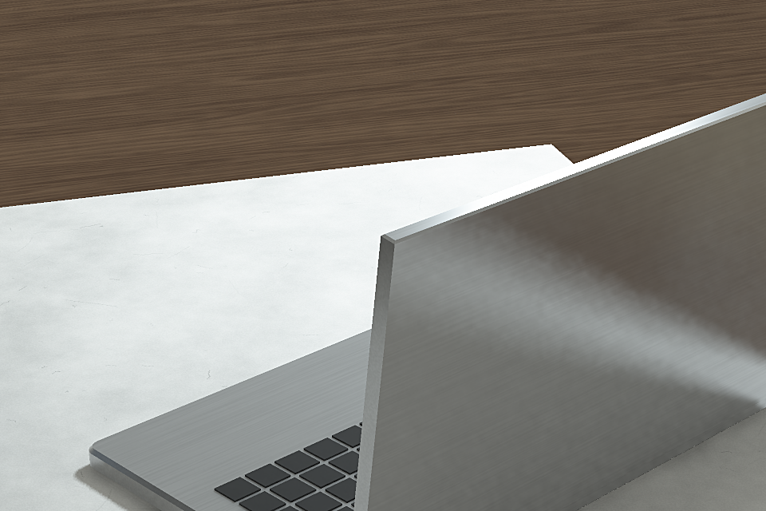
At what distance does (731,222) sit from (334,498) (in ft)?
0.757

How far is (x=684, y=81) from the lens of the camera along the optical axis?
424.3 cm

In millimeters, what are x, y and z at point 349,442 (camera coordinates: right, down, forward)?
(-17, 95, 939)

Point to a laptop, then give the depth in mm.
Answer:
(507, 350), 797 mm

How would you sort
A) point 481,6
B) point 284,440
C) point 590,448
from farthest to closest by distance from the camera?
point 481,6 → point 284,440 → point 590,448

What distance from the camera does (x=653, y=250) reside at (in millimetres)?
845

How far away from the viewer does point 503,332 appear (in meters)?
0.789

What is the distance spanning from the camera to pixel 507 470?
837 millimetres

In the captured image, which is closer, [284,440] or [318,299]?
[284,440]

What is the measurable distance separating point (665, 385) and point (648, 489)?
0.179 feet

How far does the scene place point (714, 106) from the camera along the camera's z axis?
13.380 feet

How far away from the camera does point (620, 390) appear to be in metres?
0.877

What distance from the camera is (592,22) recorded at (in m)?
4.697

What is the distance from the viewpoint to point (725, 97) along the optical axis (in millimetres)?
4133

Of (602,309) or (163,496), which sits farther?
(163,496)

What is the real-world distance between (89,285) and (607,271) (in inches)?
17.10

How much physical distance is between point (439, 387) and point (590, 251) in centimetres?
9.5

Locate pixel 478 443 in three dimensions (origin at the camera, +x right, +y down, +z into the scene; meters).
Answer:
(0.042, 0.082, 0.812)
